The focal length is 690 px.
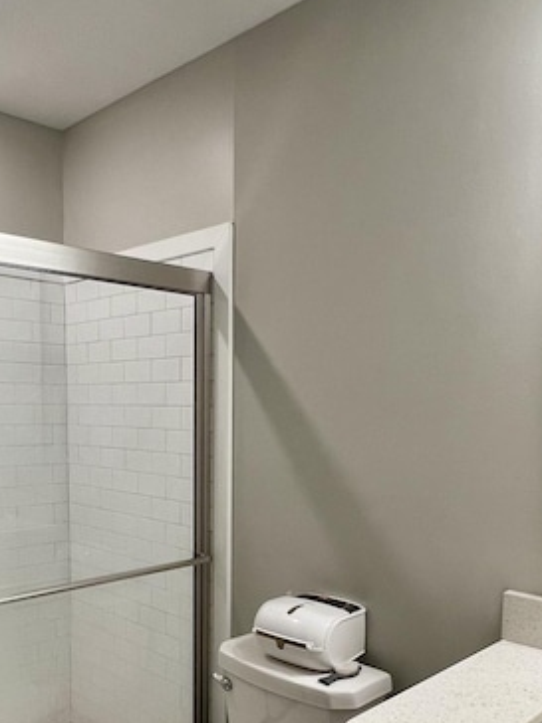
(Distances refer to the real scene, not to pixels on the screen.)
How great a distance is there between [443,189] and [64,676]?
6.17 ft

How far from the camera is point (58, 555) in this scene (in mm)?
2102

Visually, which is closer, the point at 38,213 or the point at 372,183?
the point at 372,183

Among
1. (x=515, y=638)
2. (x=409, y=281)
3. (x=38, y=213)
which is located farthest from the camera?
(x=38, y=213)

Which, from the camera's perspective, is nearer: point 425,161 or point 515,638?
point 515,638

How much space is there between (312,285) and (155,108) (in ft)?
2.97

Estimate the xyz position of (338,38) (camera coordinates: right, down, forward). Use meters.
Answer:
(0.15, -0.76, 1.86)

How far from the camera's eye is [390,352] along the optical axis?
1676 millimetres

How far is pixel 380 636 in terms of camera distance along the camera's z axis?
163 centimetres

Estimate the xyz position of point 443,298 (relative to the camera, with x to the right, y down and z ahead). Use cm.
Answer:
(37, -12, 159)

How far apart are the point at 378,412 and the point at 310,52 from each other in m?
0.93

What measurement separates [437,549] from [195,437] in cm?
85

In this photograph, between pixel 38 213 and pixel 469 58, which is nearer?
pixel 469 58

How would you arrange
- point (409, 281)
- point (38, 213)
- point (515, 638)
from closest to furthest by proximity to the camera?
point (515, 638), point (409, 281), point (38, 213)

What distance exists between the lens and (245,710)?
158cm

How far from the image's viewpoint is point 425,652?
154 cm

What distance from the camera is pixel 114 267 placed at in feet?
6.38

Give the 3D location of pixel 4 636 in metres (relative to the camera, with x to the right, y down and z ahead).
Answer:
(-0.80, 0.83, 1.93)

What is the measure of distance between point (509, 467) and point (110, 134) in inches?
70.3

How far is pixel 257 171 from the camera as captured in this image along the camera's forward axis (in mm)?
2016

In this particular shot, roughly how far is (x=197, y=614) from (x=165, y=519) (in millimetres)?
319

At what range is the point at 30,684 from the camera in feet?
6.66

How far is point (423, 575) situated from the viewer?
5.15ft
